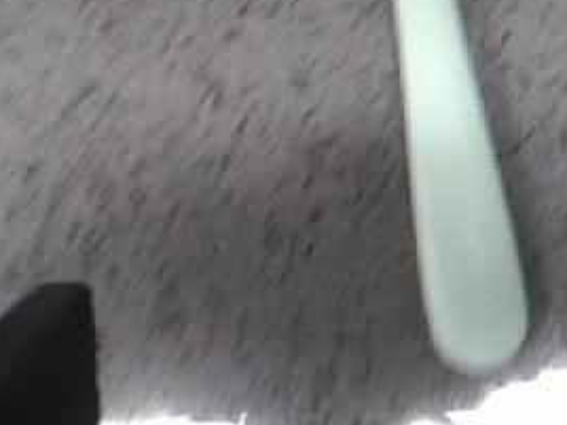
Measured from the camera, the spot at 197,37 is 24.6 cm away.
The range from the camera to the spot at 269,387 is 24.2 cm.
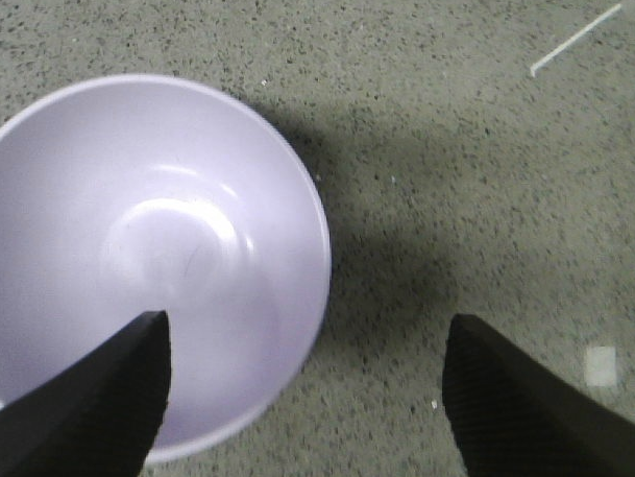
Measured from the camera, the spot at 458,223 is 27.3 cm away.
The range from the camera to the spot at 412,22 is 27.8 cm.
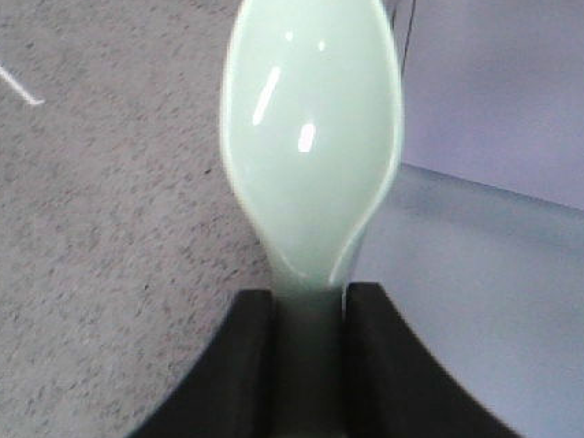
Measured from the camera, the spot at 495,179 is 121.7 cm away.
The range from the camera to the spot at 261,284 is 36.6 cm.
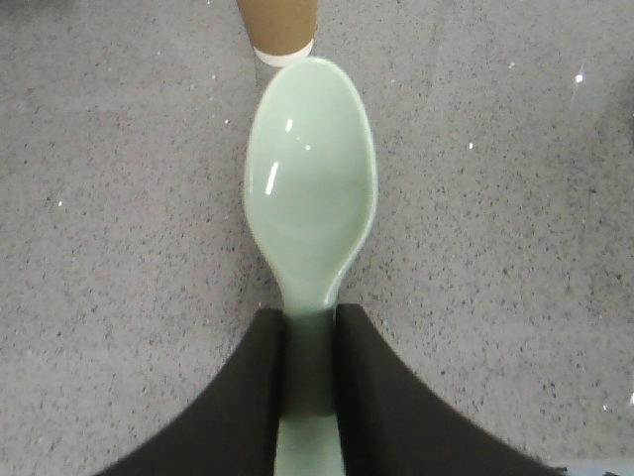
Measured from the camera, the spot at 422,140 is 42.4 cm away.
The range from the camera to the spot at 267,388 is 8.2 cm.
